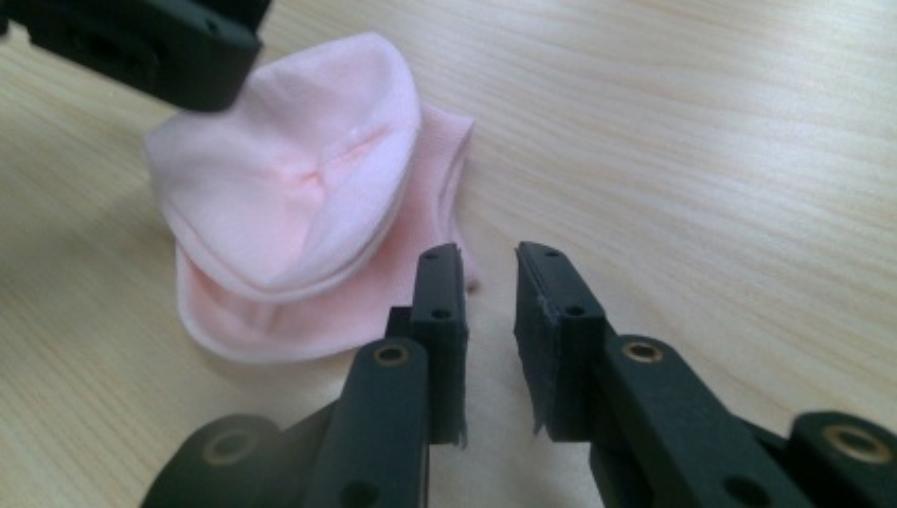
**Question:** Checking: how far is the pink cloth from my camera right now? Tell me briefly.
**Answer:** Looks like 13.4 cm.

